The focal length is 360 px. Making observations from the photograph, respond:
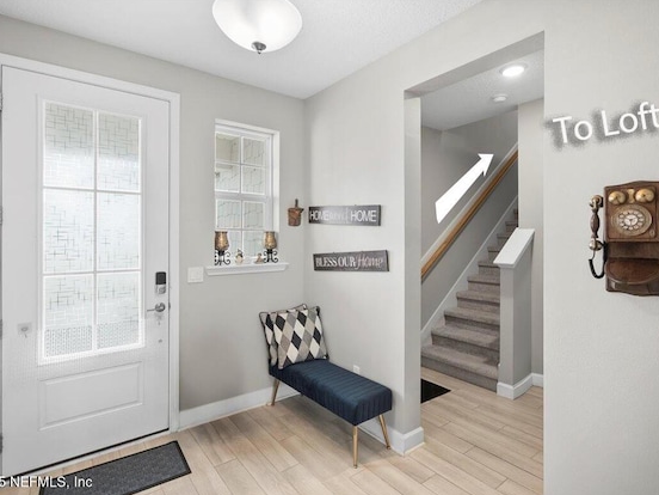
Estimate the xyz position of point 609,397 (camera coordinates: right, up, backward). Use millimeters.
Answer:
(1136, -608, -1414)

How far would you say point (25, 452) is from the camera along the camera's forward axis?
84.7 inches

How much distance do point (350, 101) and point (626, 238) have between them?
6.71ft

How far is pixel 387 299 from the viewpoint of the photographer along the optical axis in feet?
8.07

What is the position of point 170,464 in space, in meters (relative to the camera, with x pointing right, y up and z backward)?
(-0.97, -1.33, -2.24)

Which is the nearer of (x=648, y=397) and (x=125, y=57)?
(x=648, y=397)

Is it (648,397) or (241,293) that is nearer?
(648,397)

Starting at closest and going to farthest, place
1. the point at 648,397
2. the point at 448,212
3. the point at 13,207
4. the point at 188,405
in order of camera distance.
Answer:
the point at 648,397 < the point at 13,207 < the point at 188,405 < the point at 448,212

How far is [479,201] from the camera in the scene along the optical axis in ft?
15.1

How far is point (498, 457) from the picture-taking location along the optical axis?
7.28 ft

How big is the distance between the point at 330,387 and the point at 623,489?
1.53m

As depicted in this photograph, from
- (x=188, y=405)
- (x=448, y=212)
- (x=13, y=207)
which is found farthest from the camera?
(x=448, y=212)

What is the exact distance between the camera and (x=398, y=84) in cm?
234

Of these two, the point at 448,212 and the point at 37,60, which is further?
the point at 448,212

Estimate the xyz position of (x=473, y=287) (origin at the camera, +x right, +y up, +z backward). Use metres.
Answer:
(1.78, -0.49, -4.37)

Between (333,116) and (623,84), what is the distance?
6.44 ft

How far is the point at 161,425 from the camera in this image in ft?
8.49

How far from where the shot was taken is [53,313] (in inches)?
88.1

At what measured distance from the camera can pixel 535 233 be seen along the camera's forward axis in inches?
125

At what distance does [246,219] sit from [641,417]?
275cm

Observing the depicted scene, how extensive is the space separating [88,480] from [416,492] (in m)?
1.85

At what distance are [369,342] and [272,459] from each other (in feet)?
3.19

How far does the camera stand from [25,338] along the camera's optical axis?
2162mm
